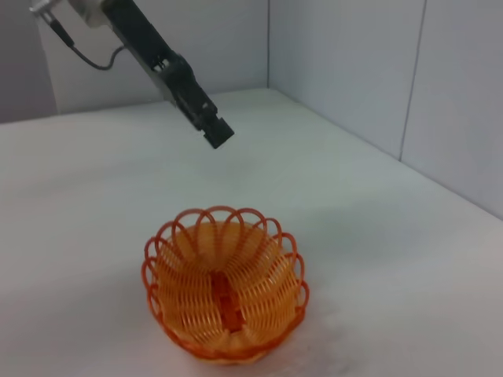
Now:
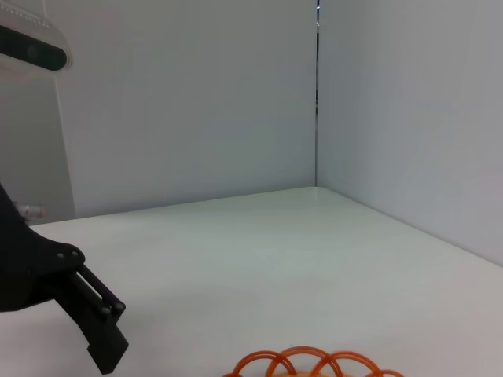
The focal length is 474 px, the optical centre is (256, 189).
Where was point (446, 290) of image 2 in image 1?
[344, 172]
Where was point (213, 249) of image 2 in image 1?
[174, 141]
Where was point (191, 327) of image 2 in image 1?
[155, 198]
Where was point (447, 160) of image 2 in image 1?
[362, 70]
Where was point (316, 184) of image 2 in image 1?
[268, 85]
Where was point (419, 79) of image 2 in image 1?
out of view
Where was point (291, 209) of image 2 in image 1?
[243, 108]
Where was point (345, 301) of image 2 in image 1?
[269, 180]
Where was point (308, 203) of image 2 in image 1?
[258, 103]
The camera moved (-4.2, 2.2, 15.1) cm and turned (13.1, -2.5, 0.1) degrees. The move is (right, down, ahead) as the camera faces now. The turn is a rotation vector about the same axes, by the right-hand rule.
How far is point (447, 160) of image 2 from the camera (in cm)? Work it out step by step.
Same point in image 1: (362, 70)
Lens distortion: small
With the camera's turn undone = (362, 70) rotated by (-13.1, 2.5, -0.1) degrees = (380, 180)
Parallax in x = 380 - 447 = -67 px
Pixels from centre = 380 - 256 = 124 px
Depth = (focal length * move right - pixels from centre * move ahead) / parallax = (474 * (-4.2) - 124 * 15.1) / (-67) = (-1990.8 - 1872.4) / (-67) = -3863.2 / (-67) = 57.7 cm
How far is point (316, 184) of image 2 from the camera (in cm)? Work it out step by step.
Same point in image 1: (268, 85)
Lens distortion: small
With the camera's turn undone = (268, 85) rotated by (-13.1, 2.5, -0.1) degrees = (288, 195)
Parallax in x = 288 - 316 = -28 px
Pixels from centre = 288 - 256 = 32 px
Depth = (focal length * move right - pixels from centre * move ahead) / parallax = (474 * (-4.2) - 32 * 15.1) / (-28) = (-1990.8 - 483.2) / (-28) = -2474 / (-28) = 88.4 cm
